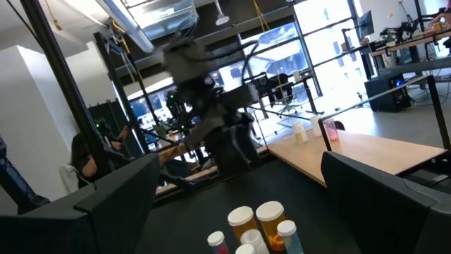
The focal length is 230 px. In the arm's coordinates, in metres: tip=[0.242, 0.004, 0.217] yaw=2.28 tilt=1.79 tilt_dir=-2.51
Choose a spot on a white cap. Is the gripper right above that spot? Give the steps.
White cap: at (270, 210)
Going straight down, the gripper lands: below the picture
Error right in the picture ~ 0.010 m
Error up in the picture ~ 0.243 m
Picture right, in the arm's axes = (cos(yaw), sin(yaw)) = (cos(2.28), sin(2.28)) = (-0.651, 0.759)
Picture up, in the arm's axes = (-sin(yaw), cos(yaw)) = (-0.759, -0.651)
Move = error right * picture right + error up * picture up = 0.010 * (-0.651, 0.759) + 0.243 * (-0.759, -0.651) = (-0.191, -0.151) m
New position = tip + move = (0.242, 0.004) + (-0.191, -0.151) = (0.051, -0.147) m
Length of the move = sqrt((-0.191)**2 + (-0.151)**2) = 0.243 m
Lined up (within 0.02 m)? 0.243 >= 0.02, so no
